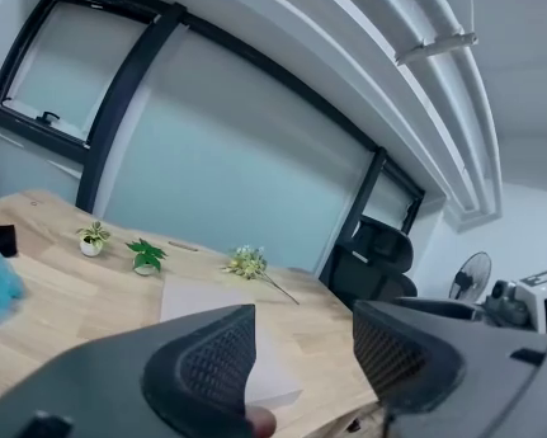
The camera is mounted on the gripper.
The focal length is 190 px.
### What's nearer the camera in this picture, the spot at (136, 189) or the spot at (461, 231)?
The spot at (136, 189).

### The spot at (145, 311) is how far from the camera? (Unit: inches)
14.9 inches.

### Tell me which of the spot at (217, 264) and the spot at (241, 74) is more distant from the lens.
The spot at (241, 74).

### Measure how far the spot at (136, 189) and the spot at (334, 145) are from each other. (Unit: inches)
50.5 inches.

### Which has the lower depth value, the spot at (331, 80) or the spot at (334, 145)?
The spot at (331, 80).

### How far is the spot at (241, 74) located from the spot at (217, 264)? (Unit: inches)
40.3 inches.

